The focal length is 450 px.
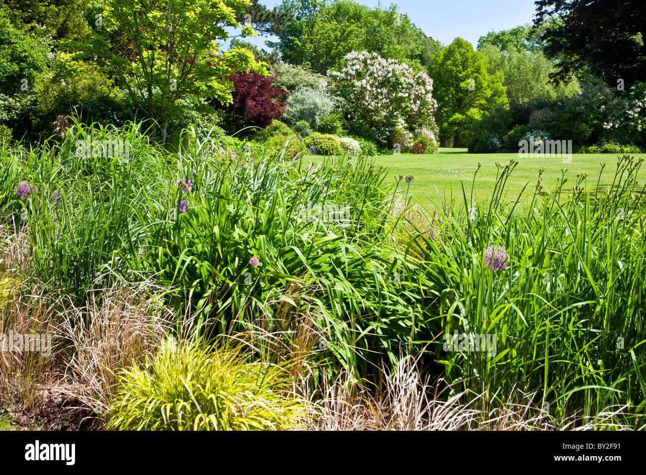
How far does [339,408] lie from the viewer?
2361 mm

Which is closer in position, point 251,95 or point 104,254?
point 104,254

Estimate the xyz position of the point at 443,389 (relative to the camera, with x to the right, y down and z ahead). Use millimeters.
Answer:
(652, 822, 2416)

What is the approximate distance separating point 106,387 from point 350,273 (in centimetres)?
159

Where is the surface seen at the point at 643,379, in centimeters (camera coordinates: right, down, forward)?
(161, 71, 225)

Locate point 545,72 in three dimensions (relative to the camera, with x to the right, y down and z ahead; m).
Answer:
(19.58, -14.47, 39.22)

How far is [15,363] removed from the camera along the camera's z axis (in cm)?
265

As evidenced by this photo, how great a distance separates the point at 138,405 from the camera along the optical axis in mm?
2143

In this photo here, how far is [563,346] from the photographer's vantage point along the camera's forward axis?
7.88 ft

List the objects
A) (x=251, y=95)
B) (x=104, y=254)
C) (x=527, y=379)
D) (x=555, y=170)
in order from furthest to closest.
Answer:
(x=251, y=95) > (x=555, y=170) > (x=104, y=254) > (x=527, y=379)

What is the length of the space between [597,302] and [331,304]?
1.47 metres

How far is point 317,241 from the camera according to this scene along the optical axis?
2975mm

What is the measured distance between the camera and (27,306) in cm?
284

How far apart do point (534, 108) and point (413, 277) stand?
92.3 feet

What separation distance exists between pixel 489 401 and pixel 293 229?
1.60 metres

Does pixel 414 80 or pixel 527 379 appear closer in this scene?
pixel 527 379

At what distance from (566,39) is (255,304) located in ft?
59.3

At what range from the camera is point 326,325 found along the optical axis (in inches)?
107

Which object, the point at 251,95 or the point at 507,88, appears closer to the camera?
the point at 251,95

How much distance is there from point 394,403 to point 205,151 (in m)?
3.20

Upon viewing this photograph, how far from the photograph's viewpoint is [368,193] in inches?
178

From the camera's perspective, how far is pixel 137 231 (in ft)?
10.2

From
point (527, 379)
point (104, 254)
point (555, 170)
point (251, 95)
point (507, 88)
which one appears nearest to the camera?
point (527, 379)
